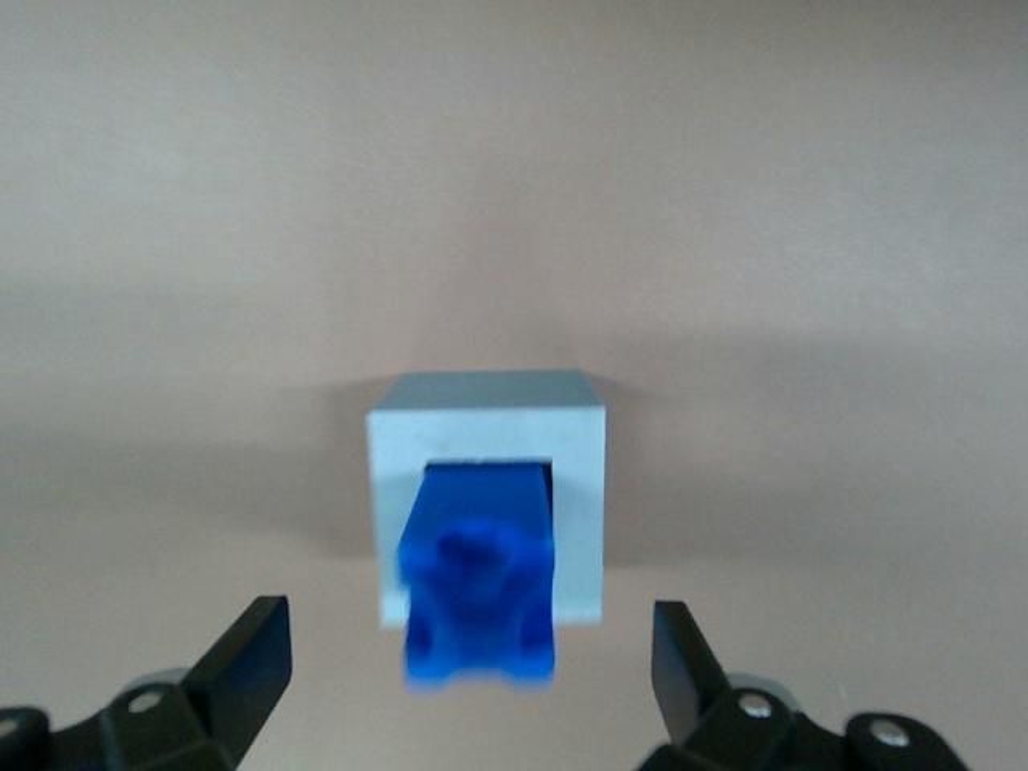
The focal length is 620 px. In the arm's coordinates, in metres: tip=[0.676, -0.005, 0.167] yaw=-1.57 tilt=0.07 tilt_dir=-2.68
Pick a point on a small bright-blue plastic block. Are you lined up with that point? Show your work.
Small bright-blue plastic block: at (476, 545)
Where the gripper would land: (486, 545)
Offset right in the picture ≈ -0.003 m
Offset up in the picture ≈ 0.000 m
Picture right, in the arm's axes = (cos(yaw), sin(yaw)) = (cos(-1.57), sin(-1.57)) = (0.001, -1.000)
Picture up, in the arm's axes = (-sin(yaw), cos(yaw)) = (1.000, 0.001)
Move = offset right * picture right + offset up * picture up = -0.003 * (0.001, -1.000) + 0.000 * (1.000, 0.001) = (0.000, 0.003) m
New position = tip + move = (0.676, -0.005) + (0.000, 0.003) = (0.676, -0.002) m
Length of the move = sqrt(0.000^2 + 0.003^2) = 0.003 m
Lined up (within 0.02 m)? 0.003 < 0.02, so yes
